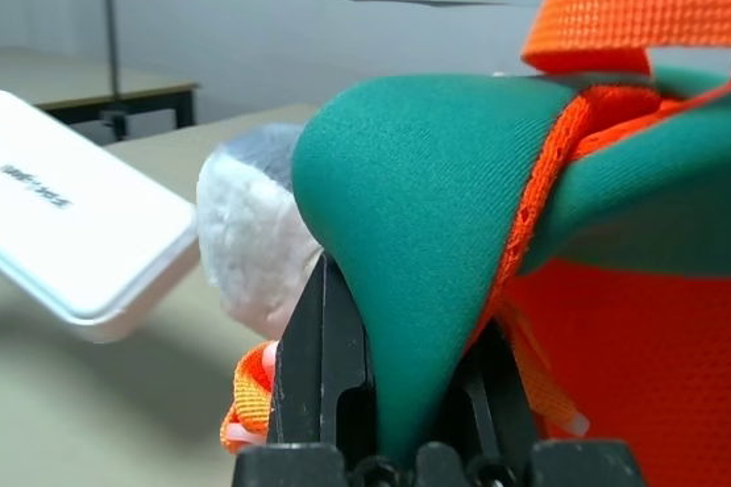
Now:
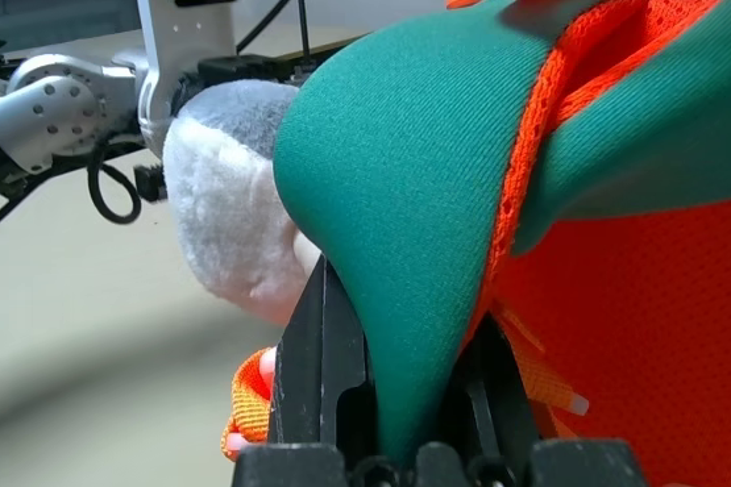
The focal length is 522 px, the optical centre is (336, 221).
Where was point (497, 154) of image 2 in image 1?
moved
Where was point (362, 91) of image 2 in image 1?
moved
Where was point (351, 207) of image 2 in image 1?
moved
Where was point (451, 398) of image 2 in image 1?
on the gripper
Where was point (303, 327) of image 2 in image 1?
on the gripper
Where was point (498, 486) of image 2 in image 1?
on the gripper
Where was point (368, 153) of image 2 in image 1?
moved
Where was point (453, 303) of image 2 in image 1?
on the gripper
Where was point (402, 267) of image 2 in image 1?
moved
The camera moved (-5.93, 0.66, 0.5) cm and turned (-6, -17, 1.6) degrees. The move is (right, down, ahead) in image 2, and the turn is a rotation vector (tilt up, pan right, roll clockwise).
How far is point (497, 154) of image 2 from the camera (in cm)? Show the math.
Same point in image 1: it moved, so can't triangulate
Depth by eye: about 6.9 cm
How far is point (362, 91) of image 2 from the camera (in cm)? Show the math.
Same point in image 1: it moved, so can't triangulate
Depth by eye: about 8.2 cm
